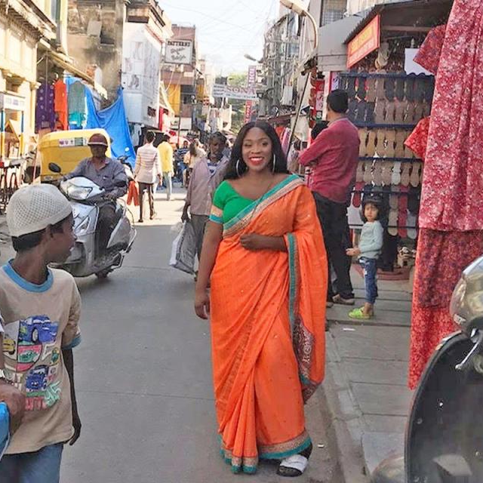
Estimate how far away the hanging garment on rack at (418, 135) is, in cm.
509.4
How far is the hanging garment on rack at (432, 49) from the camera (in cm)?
490.2
